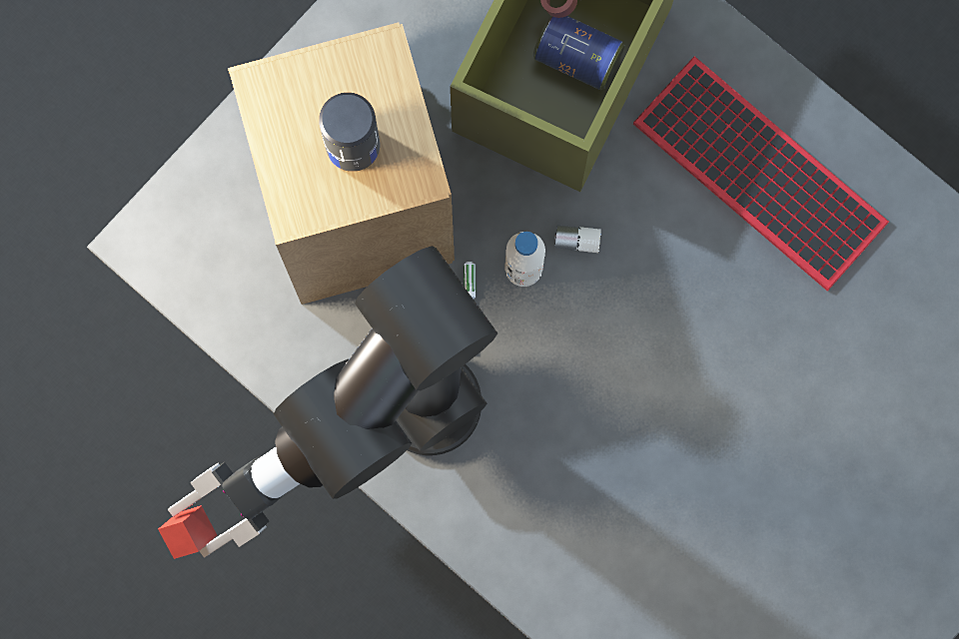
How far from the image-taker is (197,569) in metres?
3.773

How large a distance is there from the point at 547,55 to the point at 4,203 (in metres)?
1.339

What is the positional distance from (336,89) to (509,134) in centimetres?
33.7

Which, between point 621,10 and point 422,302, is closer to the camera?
point 422,302

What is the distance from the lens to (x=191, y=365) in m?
3.838

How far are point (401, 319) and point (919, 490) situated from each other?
95.9 cm

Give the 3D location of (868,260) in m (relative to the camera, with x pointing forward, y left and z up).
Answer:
(2.977, -0.540, 0.083)

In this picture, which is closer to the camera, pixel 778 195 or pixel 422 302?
pixel 422 302

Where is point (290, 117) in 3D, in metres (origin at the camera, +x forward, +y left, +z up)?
(2.616, 0.231, 0.247)

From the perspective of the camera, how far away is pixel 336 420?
2.362m

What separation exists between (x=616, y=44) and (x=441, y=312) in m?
0.807

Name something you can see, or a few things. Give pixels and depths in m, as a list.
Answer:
- battery (577, 239): 2.949 m
- cube (188, 532): 2.556 m

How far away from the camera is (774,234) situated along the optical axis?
296.9cm

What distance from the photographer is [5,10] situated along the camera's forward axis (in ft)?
12.986

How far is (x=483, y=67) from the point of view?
2.928 m

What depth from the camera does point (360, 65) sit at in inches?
103.45

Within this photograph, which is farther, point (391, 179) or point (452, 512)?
point (452, 512)

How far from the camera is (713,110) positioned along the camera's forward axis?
118.05 inches
